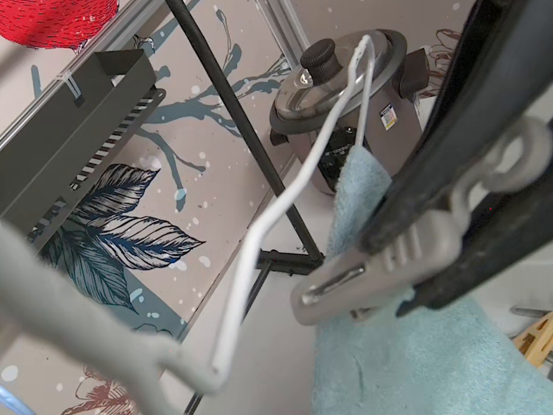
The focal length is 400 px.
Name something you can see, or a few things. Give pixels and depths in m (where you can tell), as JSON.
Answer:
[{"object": "grey plastic clothespin", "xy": [379, 271], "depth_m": 0.105}, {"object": "white wire hanger", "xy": [286, 198]}]

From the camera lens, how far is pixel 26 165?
0.49 meters

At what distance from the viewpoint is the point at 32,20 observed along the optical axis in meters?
0.55

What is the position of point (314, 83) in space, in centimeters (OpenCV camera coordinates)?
(4.6, -16.7, 64.8)

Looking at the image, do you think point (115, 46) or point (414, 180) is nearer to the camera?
point (414, 180)

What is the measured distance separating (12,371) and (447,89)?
62.6 cm

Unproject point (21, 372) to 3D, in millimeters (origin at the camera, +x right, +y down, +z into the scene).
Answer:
(-379, 231, 511)

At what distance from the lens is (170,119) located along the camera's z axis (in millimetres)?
732

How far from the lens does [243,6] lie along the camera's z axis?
0.85 m

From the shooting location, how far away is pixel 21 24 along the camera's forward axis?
537 millimetres

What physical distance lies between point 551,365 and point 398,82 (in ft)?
1.19

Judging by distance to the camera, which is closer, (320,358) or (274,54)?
(320,358)

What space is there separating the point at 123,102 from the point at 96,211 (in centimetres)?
21.7

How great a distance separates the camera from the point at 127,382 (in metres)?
0.07

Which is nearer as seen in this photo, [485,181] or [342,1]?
[485,181]

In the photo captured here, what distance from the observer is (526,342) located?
0.45 m

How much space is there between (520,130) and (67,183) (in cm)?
43.2

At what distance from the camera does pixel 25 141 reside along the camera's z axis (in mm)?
485
